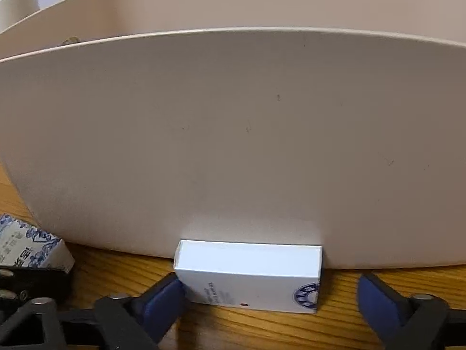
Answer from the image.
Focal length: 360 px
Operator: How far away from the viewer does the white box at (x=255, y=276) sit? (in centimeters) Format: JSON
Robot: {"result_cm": 13.6}
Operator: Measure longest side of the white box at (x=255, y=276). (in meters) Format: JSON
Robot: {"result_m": 0.058}
